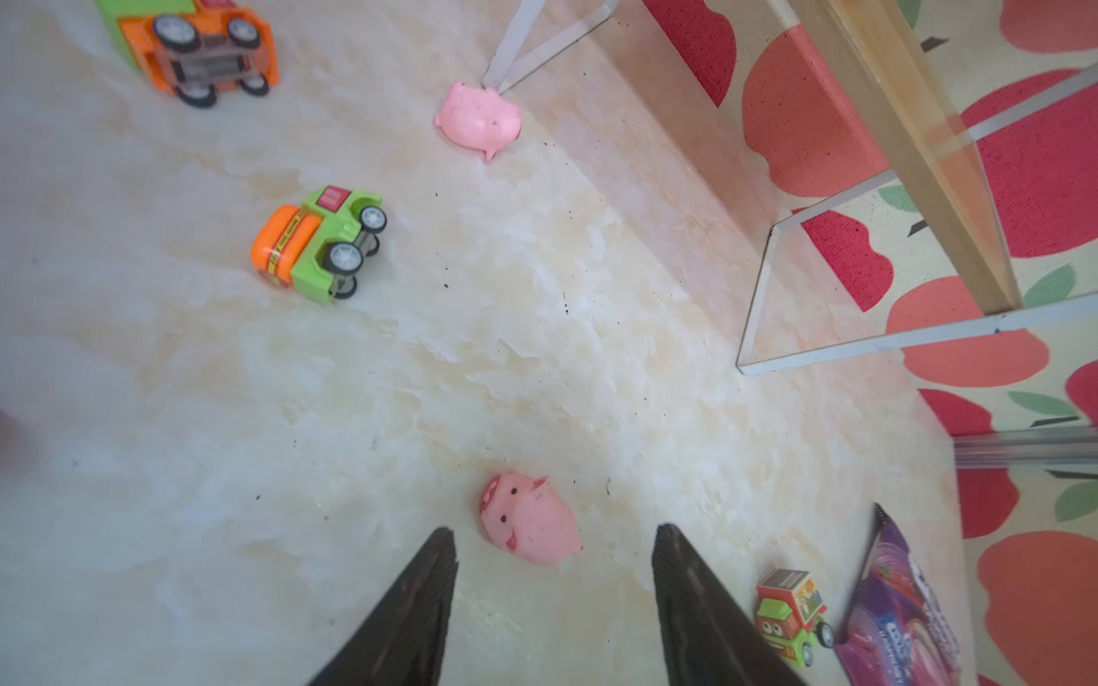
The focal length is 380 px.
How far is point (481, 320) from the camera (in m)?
0.21
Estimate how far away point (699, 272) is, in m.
0.34
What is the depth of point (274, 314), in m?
0.16
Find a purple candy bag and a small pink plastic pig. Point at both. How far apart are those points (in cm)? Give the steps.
Purple candy bag: pixel (898, 649), depth: about 29.3 cm
Small pink plastic pig: pixel (478, 120), depth: about 21.8 cm
Offset across the image: about 45.8 cm
Depth offset = 29.3 - 21.8 = 7.5 cm
Distance = sqrt(offset across the image^2 + depth offset^2) = sqrt(45.8^2 + 7.5^2) = 46.4 cm
